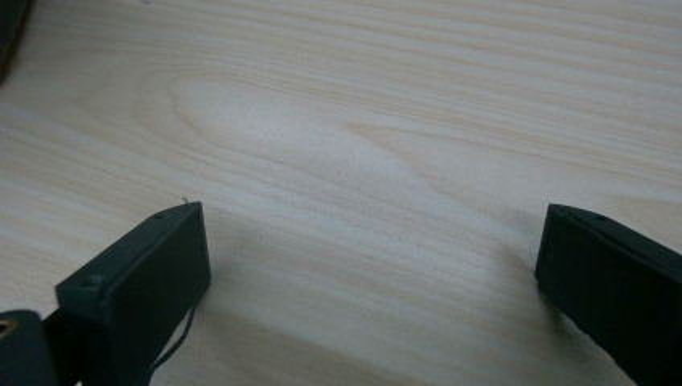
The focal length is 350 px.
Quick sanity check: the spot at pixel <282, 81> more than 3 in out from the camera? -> yes
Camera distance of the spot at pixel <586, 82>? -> 5.2 in
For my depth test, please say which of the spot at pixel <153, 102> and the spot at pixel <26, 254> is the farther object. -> the spot at pixel <153, 102>
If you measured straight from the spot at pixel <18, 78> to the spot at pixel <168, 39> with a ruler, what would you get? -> 2.3 in
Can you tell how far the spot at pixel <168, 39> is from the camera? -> 5.7 in
